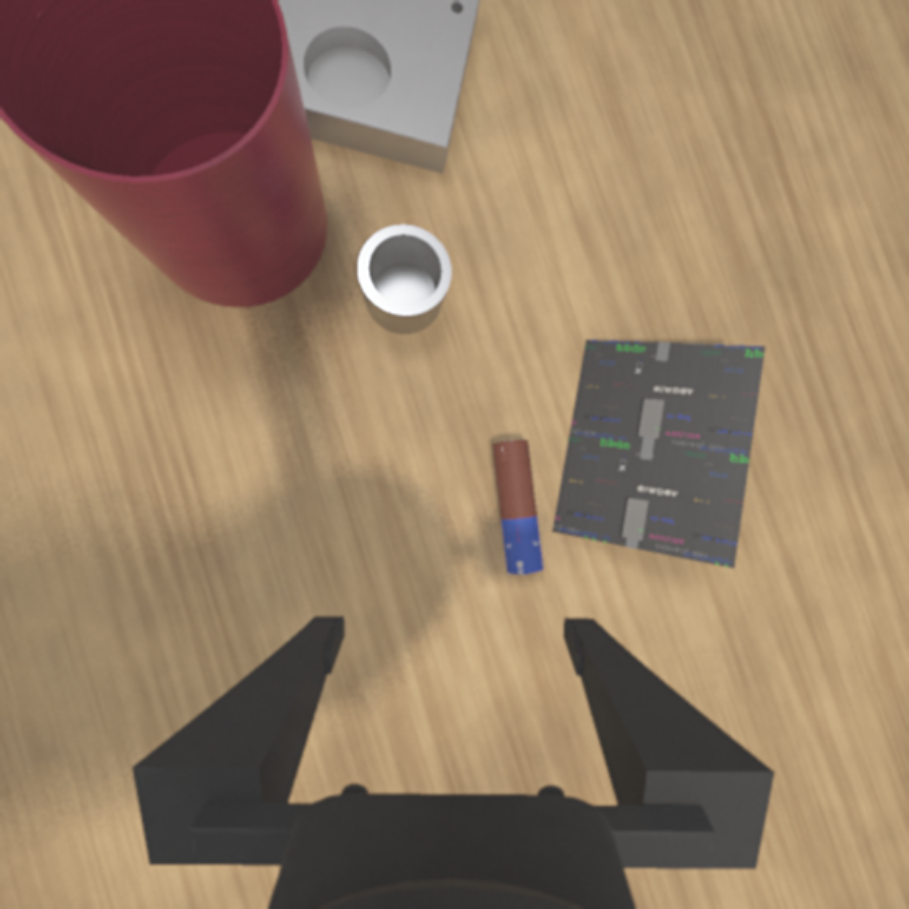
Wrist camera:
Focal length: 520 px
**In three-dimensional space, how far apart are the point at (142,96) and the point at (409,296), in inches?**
5.5 inches

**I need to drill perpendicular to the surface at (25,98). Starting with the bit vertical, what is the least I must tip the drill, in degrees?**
90°

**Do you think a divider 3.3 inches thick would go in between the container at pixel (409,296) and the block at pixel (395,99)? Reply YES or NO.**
NO

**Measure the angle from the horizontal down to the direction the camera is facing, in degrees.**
82°

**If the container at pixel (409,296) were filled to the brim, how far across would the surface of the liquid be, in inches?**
1.3 inches

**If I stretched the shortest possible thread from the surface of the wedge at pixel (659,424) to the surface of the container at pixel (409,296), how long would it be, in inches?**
3.1 inches

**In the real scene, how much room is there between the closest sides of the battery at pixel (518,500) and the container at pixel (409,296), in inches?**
2.7 inches

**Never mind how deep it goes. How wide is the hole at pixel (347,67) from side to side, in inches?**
1.7 inches

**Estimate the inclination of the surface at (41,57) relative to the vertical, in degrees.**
0°

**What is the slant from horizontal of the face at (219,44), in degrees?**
90°

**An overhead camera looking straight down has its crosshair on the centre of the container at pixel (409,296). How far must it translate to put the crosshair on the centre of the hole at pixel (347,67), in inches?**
4.3 inches

